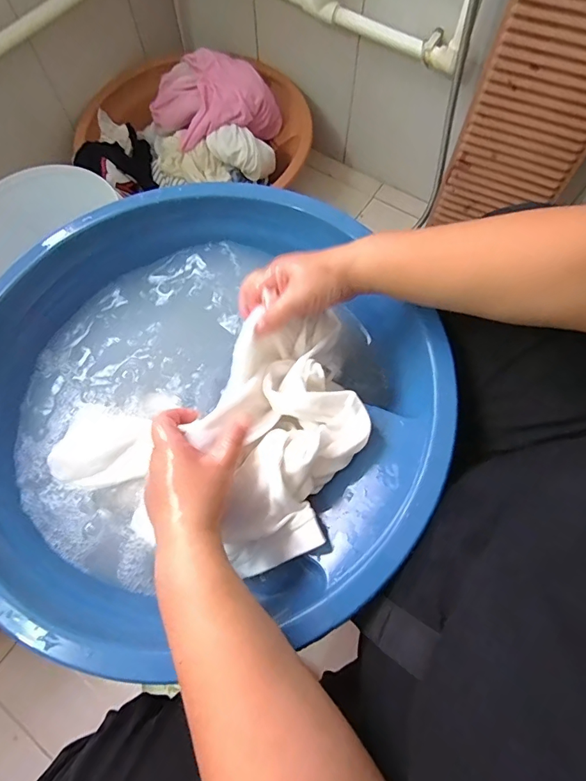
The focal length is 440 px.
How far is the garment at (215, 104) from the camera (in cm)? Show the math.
Edges: (150, 109), (280, 110)
Actual size: about 25.9 cm
Size in the image = sqrt((280 - 150)^2 + (110 - 109)^2) = 130 px
Distance = focal length * actual size / size in the image = 440 * 25.9 / 130 = 87.7 cm
